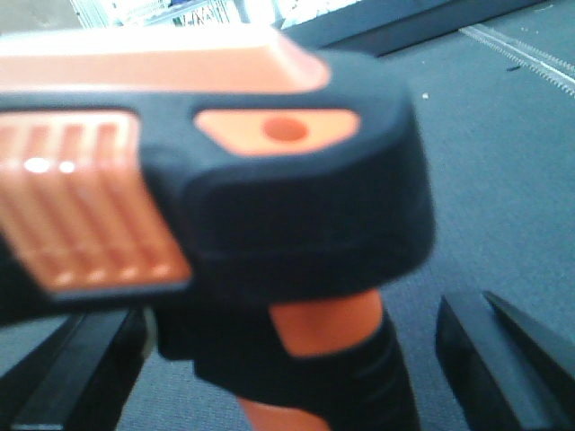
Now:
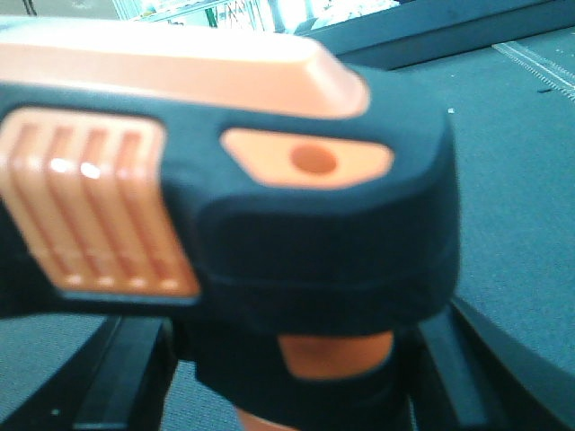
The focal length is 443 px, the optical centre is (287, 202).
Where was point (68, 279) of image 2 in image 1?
moved
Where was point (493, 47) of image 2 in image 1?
[460, 31]
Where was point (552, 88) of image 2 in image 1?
[520, 65]
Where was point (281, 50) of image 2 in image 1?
moved
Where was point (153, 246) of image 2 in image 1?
moved
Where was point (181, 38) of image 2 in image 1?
moved
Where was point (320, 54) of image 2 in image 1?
moved
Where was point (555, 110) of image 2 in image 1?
[525, 86]
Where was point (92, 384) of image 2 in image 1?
on the gripper
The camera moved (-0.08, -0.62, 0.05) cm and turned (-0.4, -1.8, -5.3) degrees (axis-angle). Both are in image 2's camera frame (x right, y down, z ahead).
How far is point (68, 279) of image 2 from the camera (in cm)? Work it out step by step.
Match in image 1: it moved, so can't triangulate
Depth ~ 5.7 cm
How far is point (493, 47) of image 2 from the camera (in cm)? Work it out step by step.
Match in image 1: (460, 31)
Lens distortion: small
Without the rotation = (460, 31) rotated by (0.4, 1.8, 5.3) degrees = (492, 43)
Shift in y = 43 - 47 = -4 px, too small to triangulate
Depth ~ 69.3 cm
